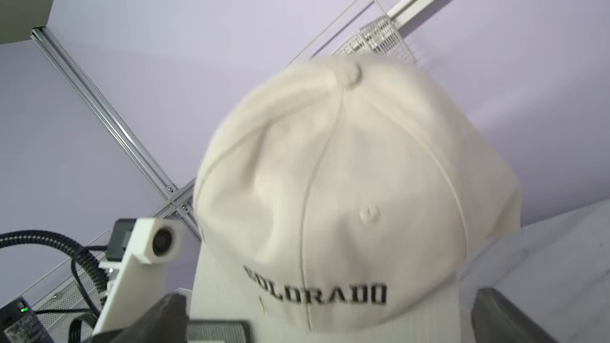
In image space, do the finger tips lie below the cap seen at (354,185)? Yes.
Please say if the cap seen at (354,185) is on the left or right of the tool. It's right for the cap seen at (354,185).
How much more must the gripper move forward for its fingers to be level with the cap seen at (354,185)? About 5.3 centimetres, forward only.
